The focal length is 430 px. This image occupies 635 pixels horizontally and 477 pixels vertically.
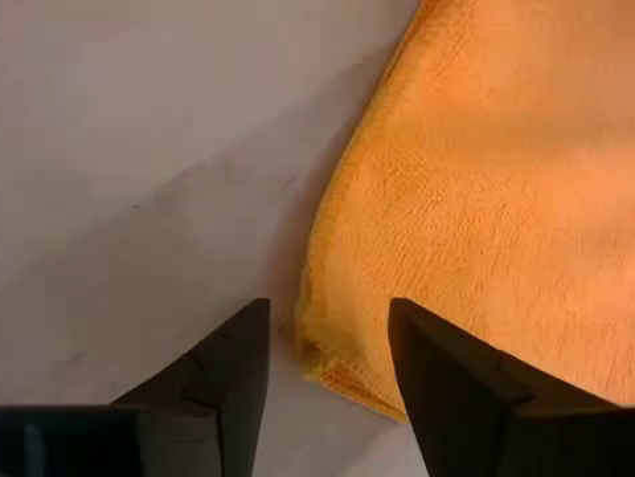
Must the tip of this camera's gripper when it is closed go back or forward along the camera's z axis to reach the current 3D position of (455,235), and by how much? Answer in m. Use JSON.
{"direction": "forward", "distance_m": 0.031}

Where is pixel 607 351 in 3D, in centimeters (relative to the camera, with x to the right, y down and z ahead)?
(11.1, 4.3, 16.8)

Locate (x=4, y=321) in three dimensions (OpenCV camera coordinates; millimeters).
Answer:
(-70, 18, 91)

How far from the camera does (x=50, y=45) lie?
0.097 meters

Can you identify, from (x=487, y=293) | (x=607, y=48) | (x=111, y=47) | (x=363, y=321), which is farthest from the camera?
(x=607, y=48)

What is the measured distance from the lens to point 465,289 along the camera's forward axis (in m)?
0.141

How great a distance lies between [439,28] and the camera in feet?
0.472

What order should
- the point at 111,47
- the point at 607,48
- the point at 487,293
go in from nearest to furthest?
the point at 111,47, the point at 487,293, the point at 607,48

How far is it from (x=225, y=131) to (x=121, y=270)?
4.5 centimetres

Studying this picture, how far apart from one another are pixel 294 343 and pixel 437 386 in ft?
0.163

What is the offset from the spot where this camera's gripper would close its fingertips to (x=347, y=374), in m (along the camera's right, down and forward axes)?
(0.003, 0.019, 0.013)

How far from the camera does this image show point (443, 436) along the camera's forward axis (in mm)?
79

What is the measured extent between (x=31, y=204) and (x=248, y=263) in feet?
0.175

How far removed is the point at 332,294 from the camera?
120 millimetres

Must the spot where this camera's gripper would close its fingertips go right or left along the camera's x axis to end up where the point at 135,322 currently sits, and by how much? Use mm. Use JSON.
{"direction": "left", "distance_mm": 50}

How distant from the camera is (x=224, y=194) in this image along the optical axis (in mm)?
114

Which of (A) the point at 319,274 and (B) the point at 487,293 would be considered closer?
(A) the point at 319,274

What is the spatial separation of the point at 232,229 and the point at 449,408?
2.68 inches

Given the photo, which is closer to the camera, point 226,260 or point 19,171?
point 19,171

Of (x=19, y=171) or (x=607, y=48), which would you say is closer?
(x=19, y=171)

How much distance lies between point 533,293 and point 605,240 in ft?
0.144

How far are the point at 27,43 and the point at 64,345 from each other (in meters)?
0.070

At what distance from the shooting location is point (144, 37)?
0.350ft

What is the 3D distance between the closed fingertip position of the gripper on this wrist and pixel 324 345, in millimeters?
14

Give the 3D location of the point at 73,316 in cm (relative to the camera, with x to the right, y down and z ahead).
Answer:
(-5.7, 1.8, 9.7)

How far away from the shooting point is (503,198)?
15.1cm

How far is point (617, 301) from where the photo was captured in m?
0.172
